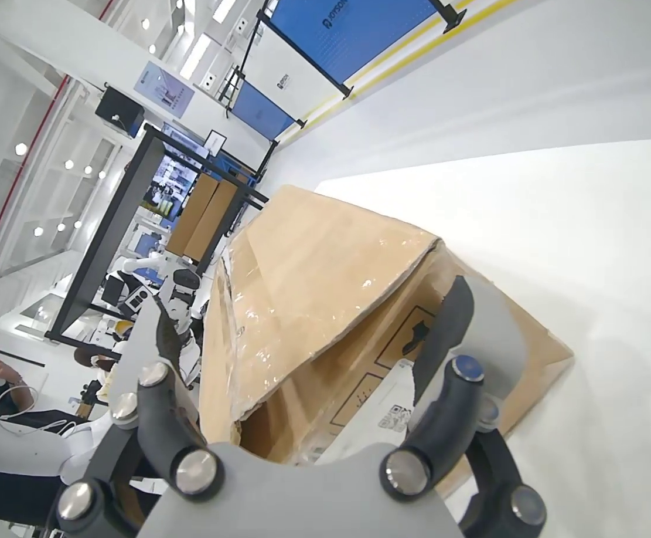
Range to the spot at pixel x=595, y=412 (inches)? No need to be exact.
7 in
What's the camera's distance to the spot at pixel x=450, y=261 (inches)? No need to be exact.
5 in
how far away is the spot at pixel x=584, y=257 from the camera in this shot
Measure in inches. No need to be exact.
8 in
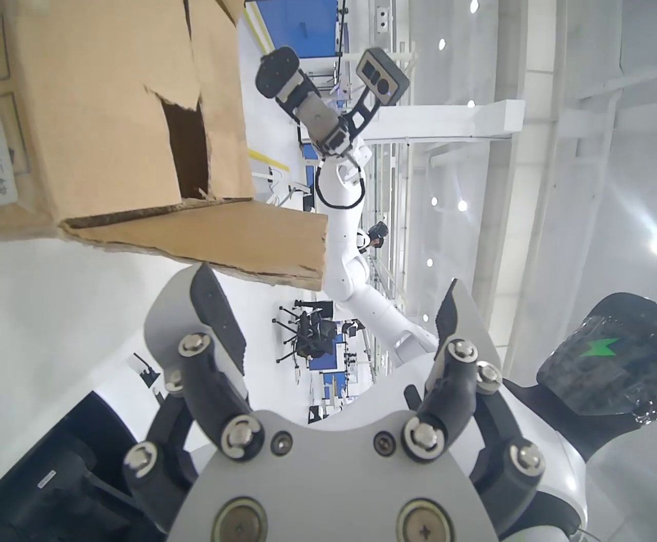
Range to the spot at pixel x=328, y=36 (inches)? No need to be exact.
114 in
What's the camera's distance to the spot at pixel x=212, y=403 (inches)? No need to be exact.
3 in
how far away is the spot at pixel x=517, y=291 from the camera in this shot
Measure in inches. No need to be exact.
187 in
